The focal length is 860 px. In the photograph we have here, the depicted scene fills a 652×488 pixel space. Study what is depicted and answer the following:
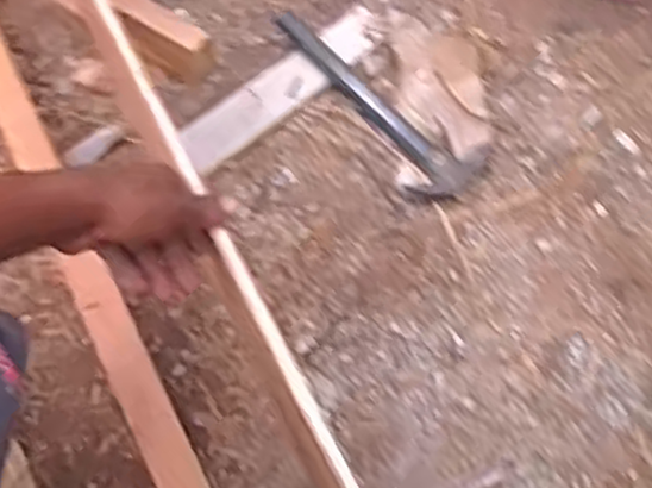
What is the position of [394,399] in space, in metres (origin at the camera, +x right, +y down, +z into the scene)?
(0.064, 0.143, 0.811)

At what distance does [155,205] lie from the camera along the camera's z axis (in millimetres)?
570

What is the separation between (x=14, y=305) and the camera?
85.1 cm

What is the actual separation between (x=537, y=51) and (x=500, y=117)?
0.126 metres

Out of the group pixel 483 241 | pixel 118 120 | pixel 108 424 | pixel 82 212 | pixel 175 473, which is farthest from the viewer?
pixel 118 120

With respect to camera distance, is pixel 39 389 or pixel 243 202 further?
pixel 243 202

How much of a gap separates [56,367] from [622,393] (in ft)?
1.744

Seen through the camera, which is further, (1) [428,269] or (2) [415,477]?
(1) [428,269]

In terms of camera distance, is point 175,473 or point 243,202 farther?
point 243,202

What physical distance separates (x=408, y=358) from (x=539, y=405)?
0.127 meters

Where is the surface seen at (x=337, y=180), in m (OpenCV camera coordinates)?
(0.012, -0.071, 0.934)

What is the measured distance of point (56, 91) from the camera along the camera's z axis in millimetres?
995

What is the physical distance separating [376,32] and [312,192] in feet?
0.772

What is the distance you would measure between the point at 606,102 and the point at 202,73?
482 mm

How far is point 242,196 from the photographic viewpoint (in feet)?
3.041

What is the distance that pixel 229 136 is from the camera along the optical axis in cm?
94.9

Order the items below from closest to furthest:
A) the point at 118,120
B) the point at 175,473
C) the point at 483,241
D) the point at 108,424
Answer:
the point at 175,473 < the point at 108,424 < the point at 483,241 < the point at 118,120

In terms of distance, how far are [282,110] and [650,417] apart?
1.629 feet

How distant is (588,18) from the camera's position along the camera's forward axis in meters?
1.076

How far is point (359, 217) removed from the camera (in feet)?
2.976

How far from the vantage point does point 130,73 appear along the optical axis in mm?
712

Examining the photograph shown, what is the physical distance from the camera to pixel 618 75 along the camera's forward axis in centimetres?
102.1

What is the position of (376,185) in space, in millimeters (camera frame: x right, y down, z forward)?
(55, -65, 927)
